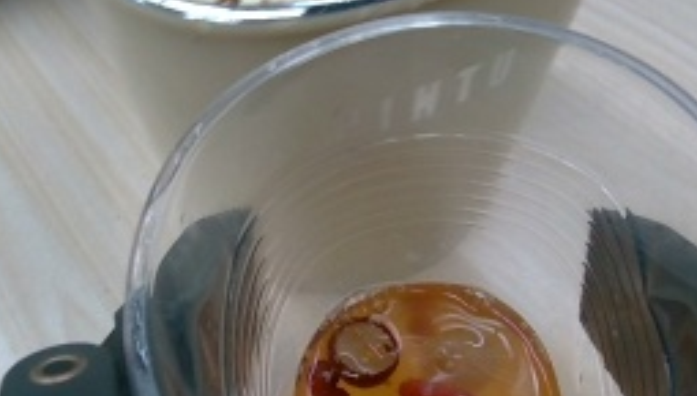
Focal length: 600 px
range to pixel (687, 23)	12.0 inches
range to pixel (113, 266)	8.8 inches
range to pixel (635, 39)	11.7 inches
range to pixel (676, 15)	12.2 inches
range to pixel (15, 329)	8.2 inches
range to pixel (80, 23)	12.1 inches
